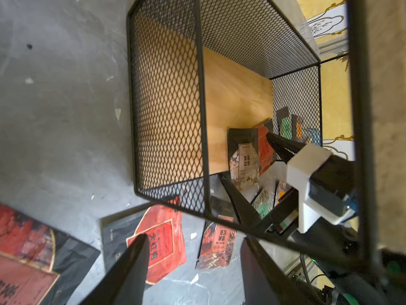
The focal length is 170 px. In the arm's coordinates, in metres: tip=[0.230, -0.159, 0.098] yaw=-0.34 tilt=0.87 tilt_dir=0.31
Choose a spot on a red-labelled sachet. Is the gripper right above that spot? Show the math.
Red-labelled sachet: at (164, 245)
Going straight down, the gripper lands at: (126, 205)
Error right in the image ≈ 0.040 m
Error up in the image ≈ -0.048 m
Image right, in the arm's axes = (cos(yaw), sin(yaw)) = (cos(-0.34), sin(-0.34)) = (0.943, -0.333)
Image up, in the arm's axes = (-sin(yaw), cos(yaw)) = (0.333, 0.943)
Move = error right × image right + error up × image up = 0.040 × (0.943, -0.333) + (-0.048) × (0.333, 0.943) = (0.022, -0.059) m
New position = tip + move = (0.230, -0.159) + (0.022, -0.059) = (0.252, -0.218) m
Distance to move = √(0.022² + (-0.059)²) = 0.063 m
Lined up (within 0.02 m)? 0.063 ≥ 0.02, so no
